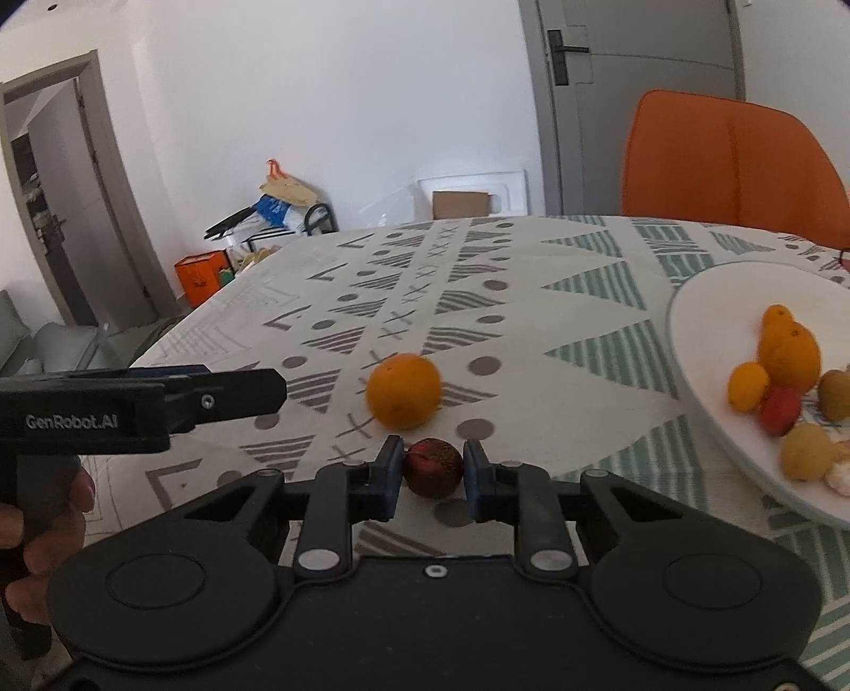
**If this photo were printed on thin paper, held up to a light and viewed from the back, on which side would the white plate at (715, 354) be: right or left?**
left

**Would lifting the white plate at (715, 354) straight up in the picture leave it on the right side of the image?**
yes

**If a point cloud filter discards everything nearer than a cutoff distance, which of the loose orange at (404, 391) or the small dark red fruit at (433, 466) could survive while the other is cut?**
the loose orange

